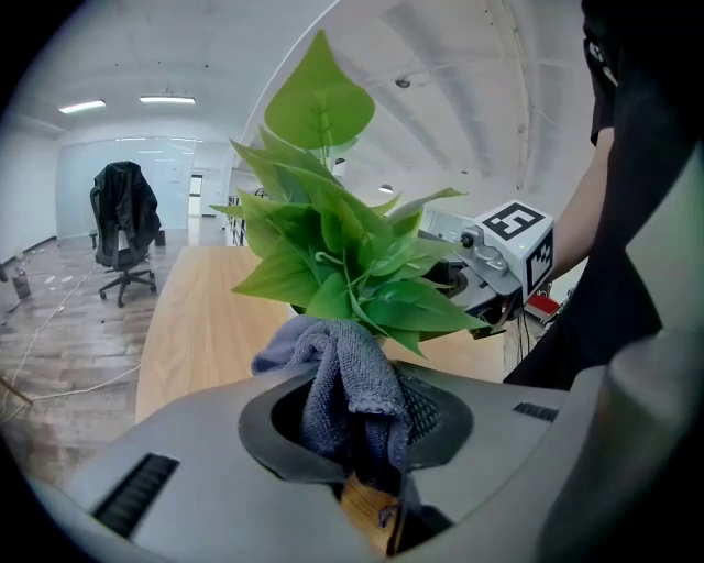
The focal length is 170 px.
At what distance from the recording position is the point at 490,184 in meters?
3.928

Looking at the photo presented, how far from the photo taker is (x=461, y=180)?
173.46 inches

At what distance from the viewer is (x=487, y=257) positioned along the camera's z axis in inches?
5.77

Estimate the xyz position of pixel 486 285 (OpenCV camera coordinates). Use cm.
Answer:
(14.0, 0.4, 14.1)

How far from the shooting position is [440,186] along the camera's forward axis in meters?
4.877

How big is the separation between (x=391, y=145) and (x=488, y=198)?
3560 millimetres

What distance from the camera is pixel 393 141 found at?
3873mm

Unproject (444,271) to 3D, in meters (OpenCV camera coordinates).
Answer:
(0.116, -0.013, 0.184)

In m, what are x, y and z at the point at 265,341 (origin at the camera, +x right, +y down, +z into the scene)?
(-0.129, 0.092, 0.232)

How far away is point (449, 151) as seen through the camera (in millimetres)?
3484

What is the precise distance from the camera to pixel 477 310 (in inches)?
5.45

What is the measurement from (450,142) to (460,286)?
527.5 cm

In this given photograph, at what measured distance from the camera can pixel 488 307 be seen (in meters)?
0.140

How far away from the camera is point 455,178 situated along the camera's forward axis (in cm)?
447.4
